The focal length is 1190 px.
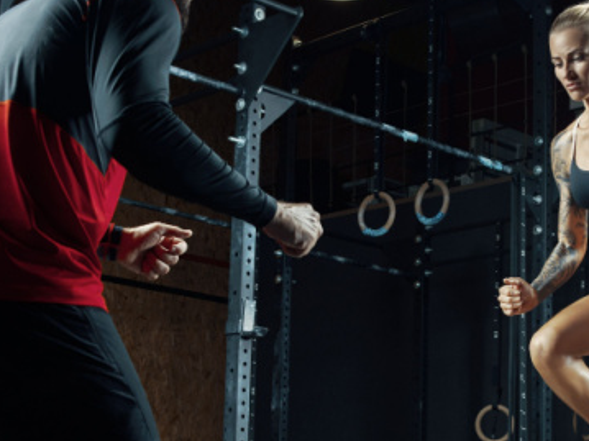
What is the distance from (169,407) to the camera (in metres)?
7.24

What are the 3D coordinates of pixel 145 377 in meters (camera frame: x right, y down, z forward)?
(-0.88, 0.94, 7.10)

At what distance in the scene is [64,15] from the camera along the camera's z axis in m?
1.63

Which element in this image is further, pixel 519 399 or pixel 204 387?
pixel 204 387

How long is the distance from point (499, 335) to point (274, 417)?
3.91 feet

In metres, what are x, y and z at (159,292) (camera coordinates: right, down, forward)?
(-0.81, 0.44, 7.24)

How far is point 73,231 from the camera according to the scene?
1.59m

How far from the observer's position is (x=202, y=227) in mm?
7606

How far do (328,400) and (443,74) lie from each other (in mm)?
2029

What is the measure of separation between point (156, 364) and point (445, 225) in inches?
76.9

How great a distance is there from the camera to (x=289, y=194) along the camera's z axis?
7.31m

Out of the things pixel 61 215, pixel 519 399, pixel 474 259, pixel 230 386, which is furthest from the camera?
pixel 474 259

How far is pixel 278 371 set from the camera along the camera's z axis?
576 centimetres

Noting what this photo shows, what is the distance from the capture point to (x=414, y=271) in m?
6.66

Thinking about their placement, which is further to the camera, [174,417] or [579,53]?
[174,417]

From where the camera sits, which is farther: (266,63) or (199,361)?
(199,361)

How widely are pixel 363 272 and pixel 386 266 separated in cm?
15

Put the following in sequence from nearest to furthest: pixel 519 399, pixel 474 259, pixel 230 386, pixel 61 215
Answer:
pixel 61 215 → pixel 230 386 → pixel 519 399 → pixel 474 259

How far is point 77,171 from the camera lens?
1.62 m

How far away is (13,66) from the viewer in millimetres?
1627

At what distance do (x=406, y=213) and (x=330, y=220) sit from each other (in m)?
0.64

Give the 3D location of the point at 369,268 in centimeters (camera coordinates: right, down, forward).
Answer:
(40, 26, 635)

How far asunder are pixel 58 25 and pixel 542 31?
11.9 feet
